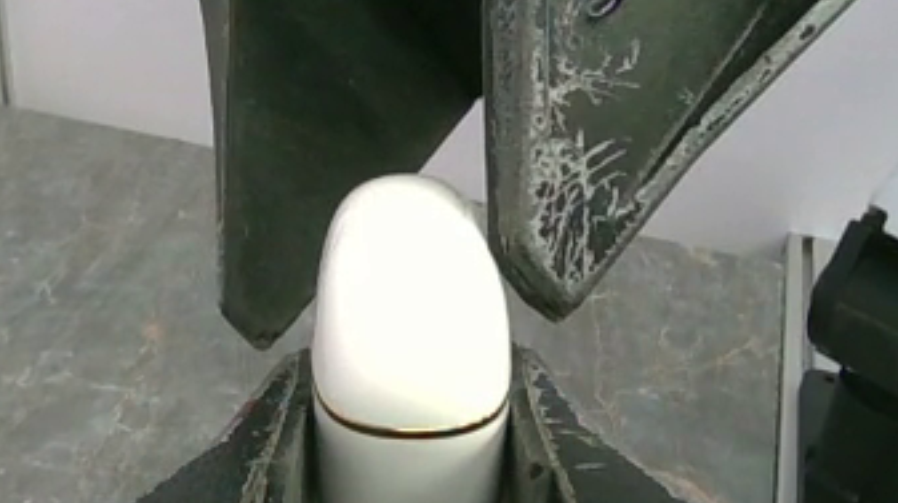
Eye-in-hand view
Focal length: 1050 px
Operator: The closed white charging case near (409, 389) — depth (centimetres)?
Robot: approx. 11.1 cm
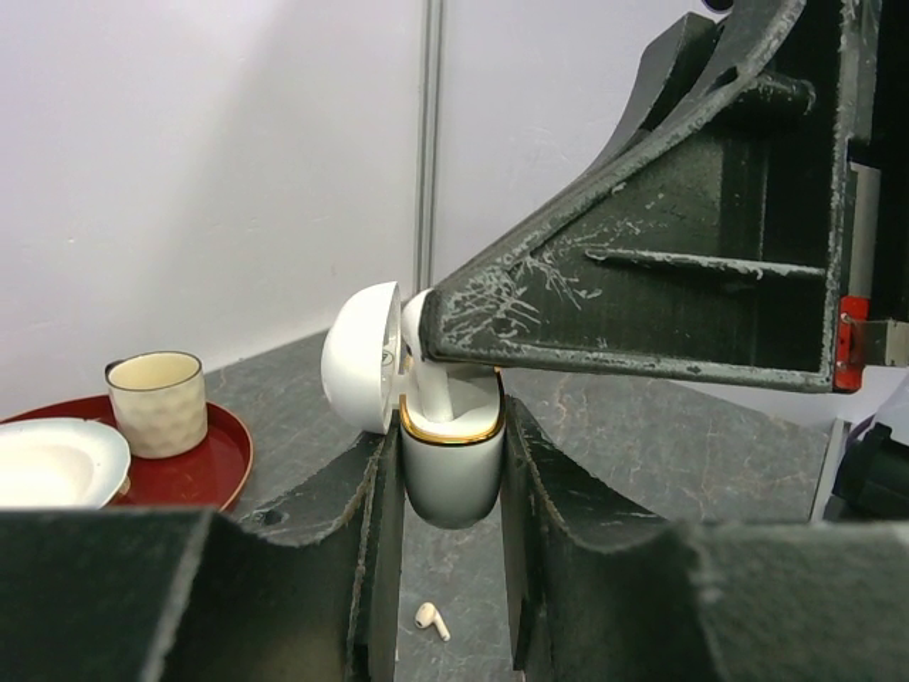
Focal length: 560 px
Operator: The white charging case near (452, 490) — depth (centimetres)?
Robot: approx. 11.9 cm
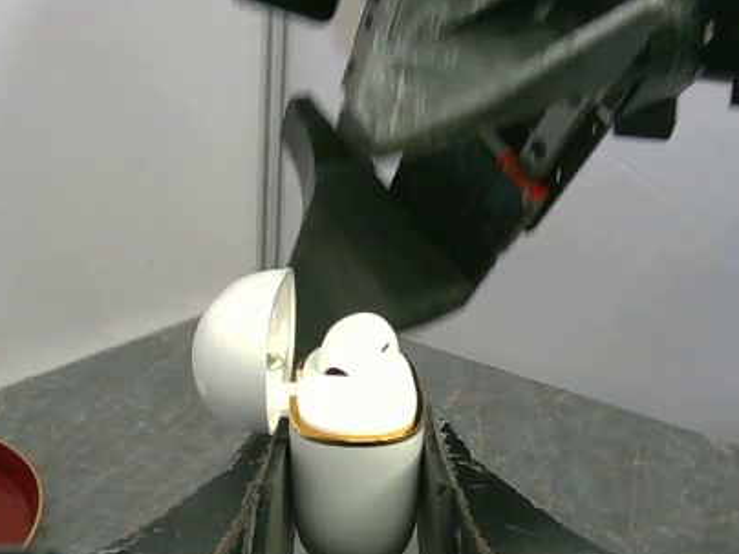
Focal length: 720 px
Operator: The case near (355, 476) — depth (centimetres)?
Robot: approx. 12.2 cm
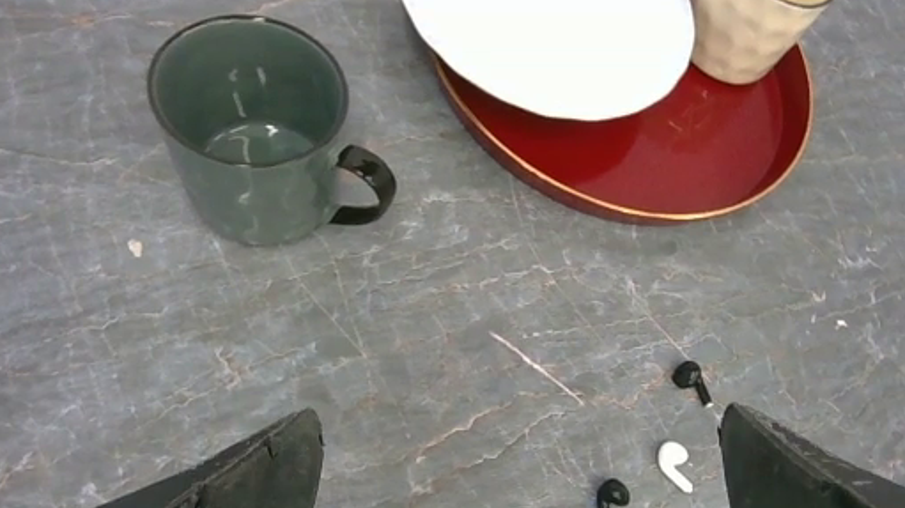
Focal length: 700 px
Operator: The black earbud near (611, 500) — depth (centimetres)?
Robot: approx. 38.8 cm
